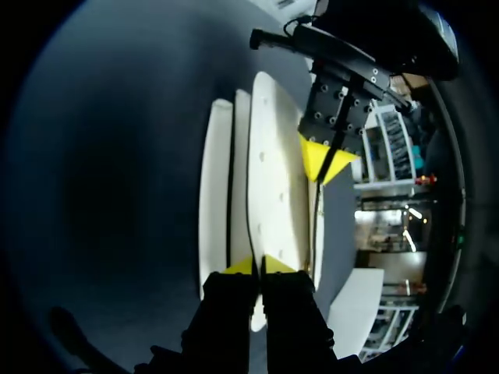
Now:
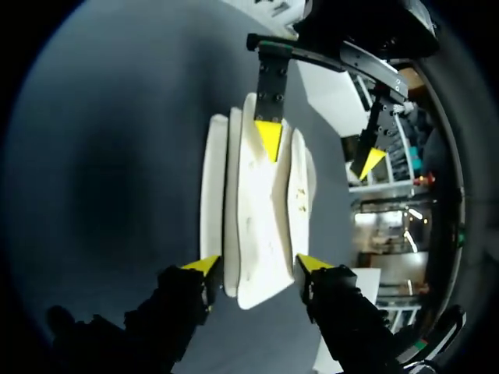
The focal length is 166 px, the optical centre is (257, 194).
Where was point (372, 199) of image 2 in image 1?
[372, 196]
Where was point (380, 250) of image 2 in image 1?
[378, 248]
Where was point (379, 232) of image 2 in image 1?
[378, 230]
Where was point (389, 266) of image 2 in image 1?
[387, 264]
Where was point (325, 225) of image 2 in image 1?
[331, 223]
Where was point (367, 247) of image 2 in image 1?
[366, 245]
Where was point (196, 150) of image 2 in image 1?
[196, 138]
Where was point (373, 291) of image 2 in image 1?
[377, 292]
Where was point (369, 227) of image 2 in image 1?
[369, 225]
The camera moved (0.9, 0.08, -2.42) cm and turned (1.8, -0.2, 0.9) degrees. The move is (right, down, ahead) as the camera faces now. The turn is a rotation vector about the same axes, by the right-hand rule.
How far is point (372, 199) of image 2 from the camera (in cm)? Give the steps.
In image 1: (372, 196)
Lens distortion: too large to triangulate
Estimated depth: about 237.6 cm
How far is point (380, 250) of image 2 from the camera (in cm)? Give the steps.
In image 1: (378, 248)
Lens distortion: too large to triangulate
Estimated depth: about 291.0 cm
